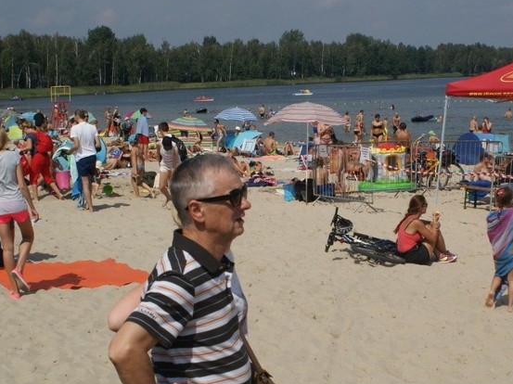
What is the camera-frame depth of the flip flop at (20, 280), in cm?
716.0
